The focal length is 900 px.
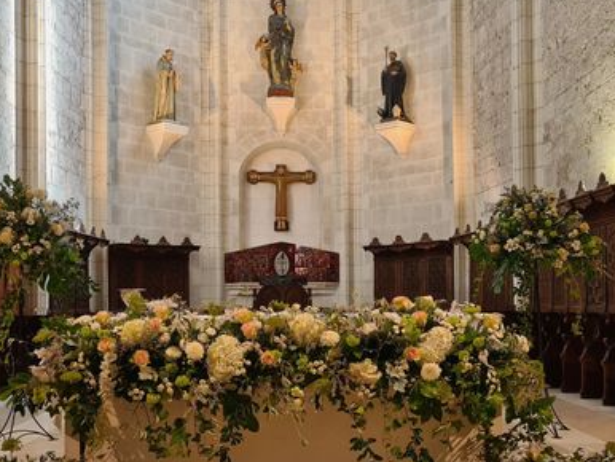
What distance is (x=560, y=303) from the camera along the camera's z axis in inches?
488

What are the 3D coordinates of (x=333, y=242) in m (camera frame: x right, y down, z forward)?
(0.57, 0.26, 19.71)

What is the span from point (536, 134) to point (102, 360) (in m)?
11.7

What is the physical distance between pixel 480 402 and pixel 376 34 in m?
16.5

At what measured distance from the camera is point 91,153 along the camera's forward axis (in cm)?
1756

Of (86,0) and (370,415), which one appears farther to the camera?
(86,0)

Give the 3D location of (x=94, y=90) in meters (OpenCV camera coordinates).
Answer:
(-4.14, -2.73, 17.73)

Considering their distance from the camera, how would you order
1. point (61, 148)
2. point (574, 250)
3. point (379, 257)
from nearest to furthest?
point (574, 250) < point (61, 148) < point (379, 257)

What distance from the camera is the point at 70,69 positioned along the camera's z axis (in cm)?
1627

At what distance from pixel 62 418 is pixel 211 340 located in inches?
35.1

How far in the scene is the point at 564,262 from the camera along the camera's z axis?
7.24m

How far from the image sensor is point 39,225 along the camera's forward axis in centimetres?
695

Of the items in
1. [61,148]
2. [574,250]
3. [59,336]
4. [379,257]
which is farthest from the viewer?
[379,257]

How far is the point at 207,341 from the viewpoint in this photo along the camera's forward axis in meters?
4.04

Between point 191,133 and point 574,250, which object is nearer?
point 574,250

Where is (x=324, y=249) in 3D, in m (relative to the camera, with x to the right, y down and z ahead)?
(0.37, 0.41, 19.78)

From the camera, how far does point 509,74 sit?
15.4m

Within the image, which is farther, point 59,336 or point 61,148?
point 61,148

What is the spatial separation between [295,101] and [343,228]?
9.92 feet

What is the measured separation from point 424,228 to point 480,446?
47.2 ft

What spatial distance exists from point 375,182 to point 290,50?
337 cm

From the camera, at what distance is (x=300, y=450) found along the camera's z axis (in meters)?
4.21

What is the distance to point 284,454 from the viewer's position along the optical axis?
4200 millimetres
